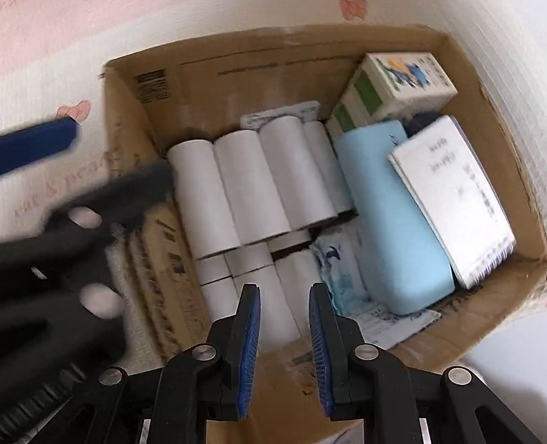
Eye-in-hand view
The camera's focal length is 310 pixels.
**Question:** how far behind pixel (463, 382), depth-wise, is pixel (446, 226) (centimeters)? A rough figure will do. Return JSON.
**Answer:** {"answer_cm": 16}

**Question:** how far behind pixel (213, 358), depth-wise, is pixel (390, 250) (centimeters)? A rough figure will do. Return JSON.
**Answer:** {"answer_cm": 15}

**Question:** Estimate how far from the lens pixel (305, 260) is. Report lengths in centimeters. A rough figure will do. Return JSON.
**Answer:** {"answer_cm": 28}

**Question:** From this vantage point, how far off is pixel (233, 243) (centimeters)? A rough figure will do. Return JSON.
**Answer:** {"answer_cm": 25}

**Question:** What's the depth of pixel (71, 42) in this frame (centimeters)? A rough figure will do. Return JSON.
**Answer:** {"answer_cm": 25}

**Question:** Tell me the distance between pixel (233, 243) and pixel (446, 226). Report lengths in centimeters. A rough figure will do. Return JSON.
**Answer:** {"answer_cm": 17}

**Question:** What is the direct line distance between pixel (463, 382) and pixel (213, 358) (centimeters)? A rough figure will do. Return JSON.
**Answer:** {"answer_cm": 7}

